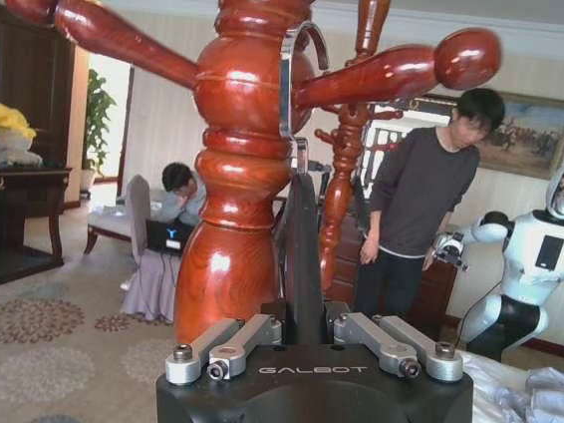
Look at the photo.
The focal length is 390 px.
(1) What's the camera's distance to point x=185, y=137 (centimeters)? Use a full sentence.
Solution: Point x=185, y=137 is at a depth of 390.4 centimeters.
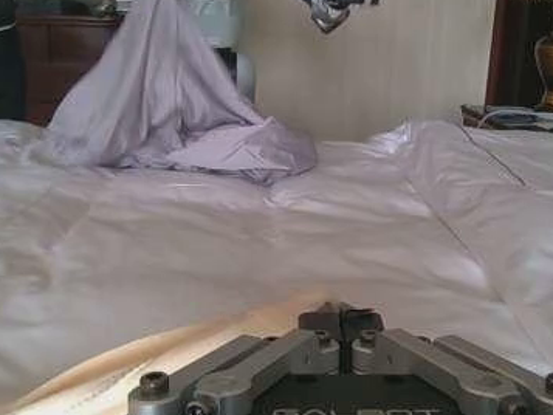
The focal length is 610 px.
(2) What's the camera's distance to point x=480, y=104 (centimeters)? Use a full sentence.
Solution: Point x=480, y=104 is at a depth of 351.5 centimeters.
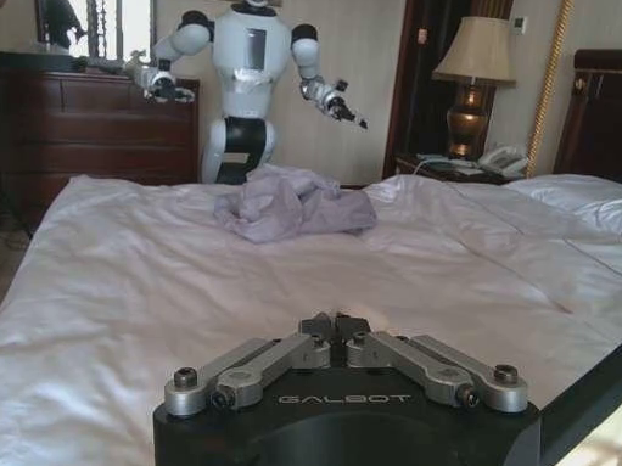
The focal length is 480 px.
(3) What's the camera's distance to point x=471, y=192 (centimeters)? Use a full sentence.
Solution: Point x=471, y=192 is at a depth of 163.4 centimeters.
